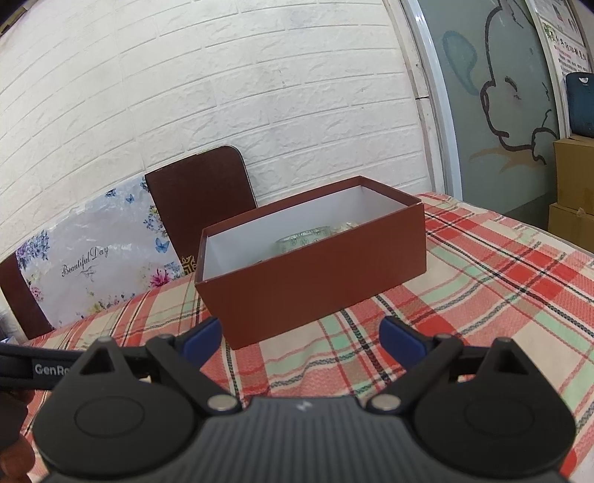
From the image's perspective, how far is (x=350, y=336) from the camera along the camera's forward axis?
28.3 centimetres

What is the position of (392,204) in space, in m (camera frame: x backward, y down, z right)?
(-0.365, -0.074, 0.122)

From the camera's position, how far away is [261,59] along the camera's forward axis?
1.547 feet

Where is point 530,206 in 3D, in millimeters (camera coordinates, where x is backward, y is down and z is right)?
(-791, -202, 873)

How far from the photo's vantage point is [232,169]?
52.3 cm

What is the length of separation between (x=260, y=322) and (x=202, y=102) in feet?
1.50

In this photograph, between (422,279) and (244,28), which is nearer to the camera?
(422,279)

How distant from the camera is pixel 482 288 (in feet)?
0.89

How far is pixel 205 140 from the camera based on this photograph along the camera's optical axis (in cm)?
50.6

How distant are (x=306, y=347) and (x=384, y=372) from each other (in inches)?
3.63

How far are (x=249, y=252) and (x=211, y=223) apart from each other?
15.9cm

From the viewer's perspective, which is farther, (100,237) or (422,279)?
(100,237)

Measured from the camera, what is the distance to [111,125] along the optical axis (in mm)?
433

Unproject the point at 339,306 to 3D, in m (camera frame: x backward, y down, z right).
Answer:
(-0.325, 0.057, 0.041)

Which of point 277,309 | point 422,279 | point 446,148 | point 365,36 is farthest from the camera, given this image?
point 446,148

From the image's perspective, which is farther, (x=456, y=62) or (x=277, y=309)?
(x=456, y=62)

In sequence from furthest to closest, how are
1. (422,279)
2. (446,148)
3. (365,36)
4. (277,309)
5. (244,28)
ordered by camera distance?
(446,148), (365,36), (244,28), (422,279), (277,309)

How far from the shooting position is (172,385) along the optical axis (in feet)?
0.22

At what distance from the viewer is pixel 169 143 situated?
1.594 feet

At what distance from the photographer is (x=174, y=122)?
0.47m

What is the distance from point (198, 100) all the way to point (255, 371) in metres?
0.52

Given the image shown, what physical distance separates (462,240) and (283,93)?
451 millimetres

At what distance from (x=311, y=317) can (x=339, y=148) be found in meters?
0.42
